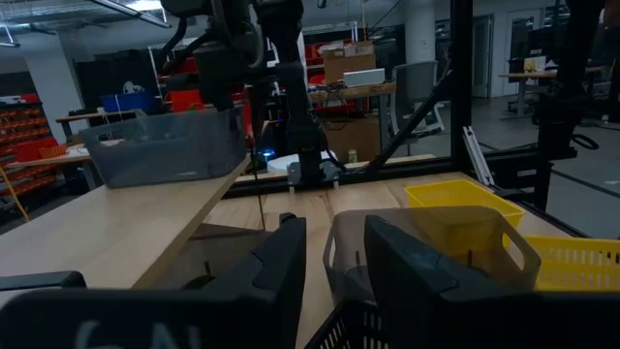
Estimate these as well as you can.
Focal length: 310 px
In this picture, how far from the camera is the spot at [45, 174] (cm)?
365.5 cm.
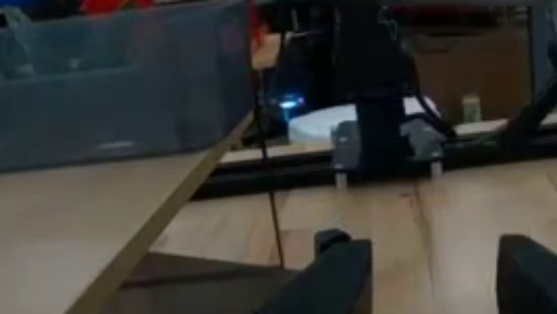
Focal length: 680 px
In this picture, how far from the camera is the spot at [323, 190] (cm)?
79.1 cm.
